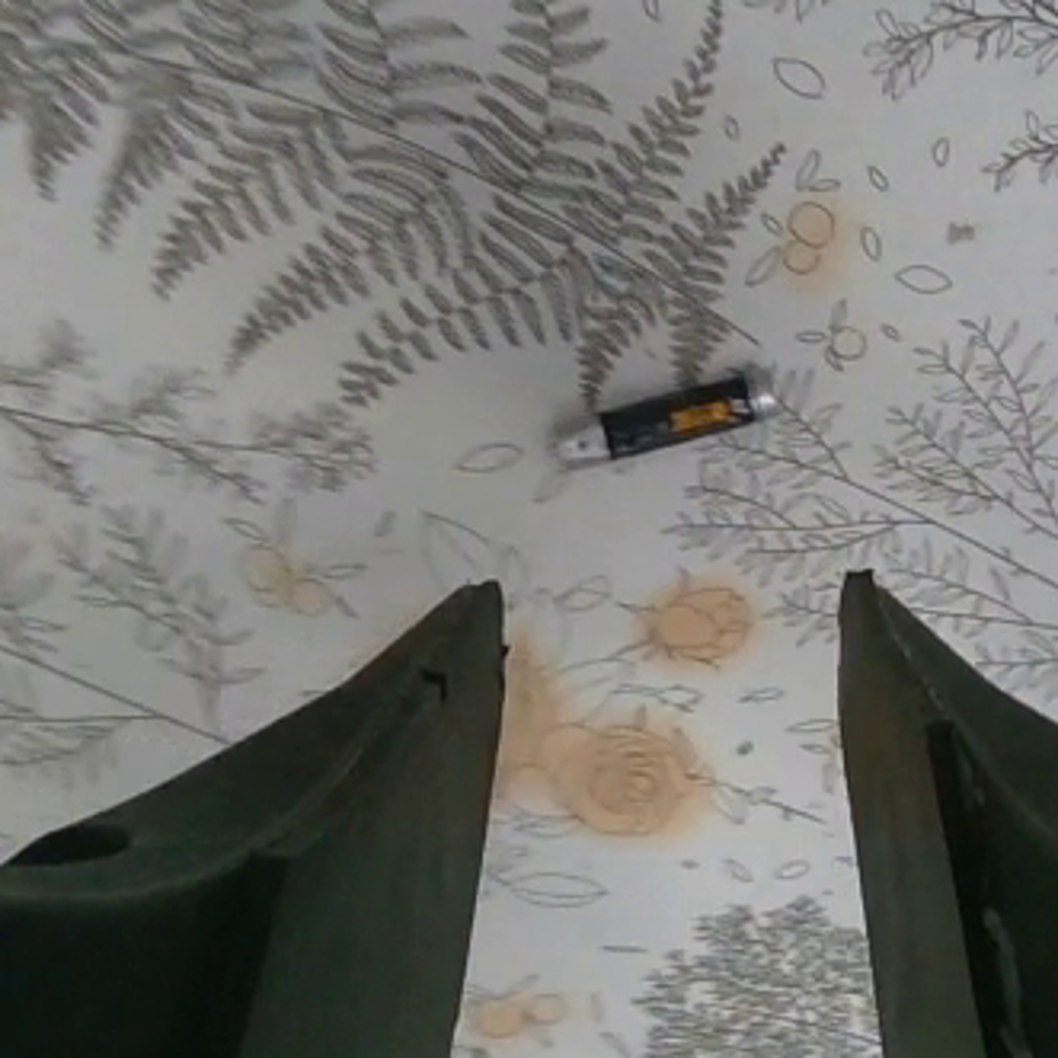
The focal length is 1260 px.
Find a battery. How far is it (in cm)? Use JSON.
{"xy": [739, 401], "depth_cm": 23.6}
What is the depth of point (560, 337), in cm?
23.8
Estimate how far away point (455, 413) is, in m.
0.24
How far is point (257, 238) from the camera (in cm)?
22.6
